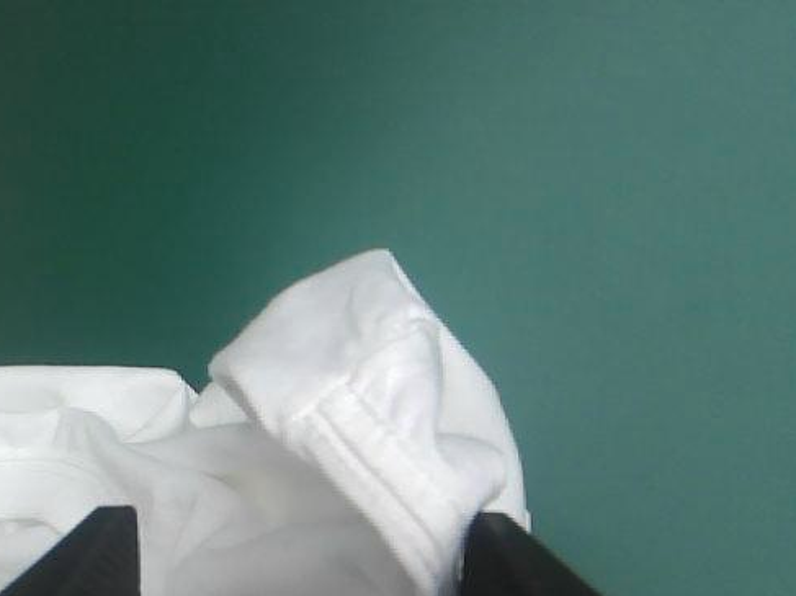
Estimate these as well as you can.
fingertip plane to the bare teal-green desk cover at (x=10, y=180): 21.5 centimetres
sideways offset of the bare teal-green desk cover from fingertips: Left 11.1 centimetres
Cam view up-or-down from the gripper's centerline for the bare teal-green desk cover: Up
